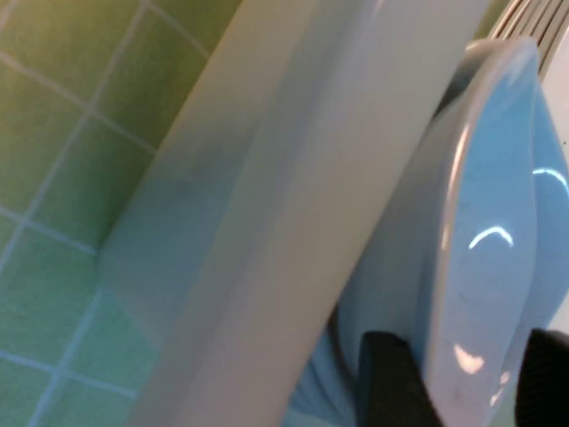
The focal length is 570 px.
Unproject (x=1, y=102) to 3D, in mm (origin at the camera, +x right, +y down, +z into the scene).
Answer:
(-94, -37, 185)

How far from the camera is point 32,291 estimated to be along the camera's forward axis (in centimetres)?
19.9

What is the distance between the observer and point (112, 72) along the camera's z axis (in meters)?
0.21

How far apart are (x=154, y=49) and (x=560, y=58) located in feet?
0.79

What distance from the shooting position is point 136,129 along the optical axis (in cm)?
21.3

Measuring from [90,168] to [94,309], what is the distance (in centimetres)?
5.3

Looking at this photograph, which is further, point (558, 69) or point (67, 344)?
point (558, 69)

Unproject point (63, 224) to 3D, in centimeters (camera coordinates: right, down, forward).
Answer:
(-8.0, 0.4, 20.2)

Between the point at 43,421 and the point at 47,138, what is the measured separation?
104 millimetres

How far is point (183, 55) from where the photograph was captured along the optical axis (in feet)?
0.72

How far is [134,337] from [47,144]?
0.08 meters

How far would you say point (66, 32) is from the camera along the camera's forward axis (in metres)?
0.19

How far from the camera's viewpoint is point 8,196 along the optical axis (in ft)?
0.62

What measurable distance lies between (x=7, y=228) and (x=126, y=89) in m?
0.07

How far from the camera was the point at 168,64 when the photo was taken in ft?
0.71

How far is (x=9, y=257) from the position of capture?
0.19 m

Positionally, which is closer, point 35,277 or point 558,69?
point 35,277

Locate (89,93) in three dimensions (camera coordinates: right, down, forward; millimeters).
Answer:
(-70, -43, 201)

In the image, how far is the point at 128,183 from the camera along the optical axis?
0.21 meters

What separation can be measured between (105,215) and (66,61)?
56 mm
